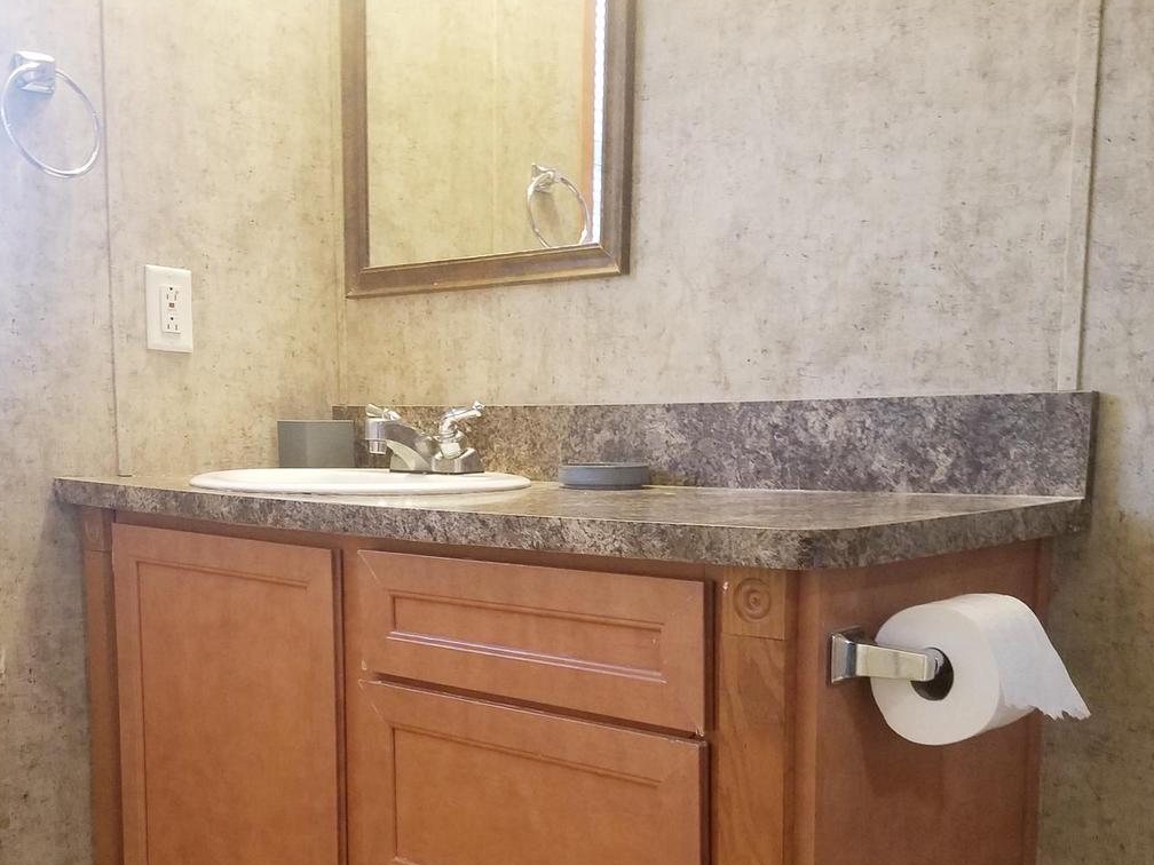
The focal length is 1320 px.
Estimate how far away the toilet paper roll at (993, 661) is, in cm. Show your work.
Edges: (869, 683), (1075, 684)
Physical span ≈ 16.2 cm
Span in the image = √((1075 - 869)² + (684 - 683)²) = 206 px
Depth = focal length × physical span / span in the image = 1320 × 16.2 / 206 = 103.8 cm
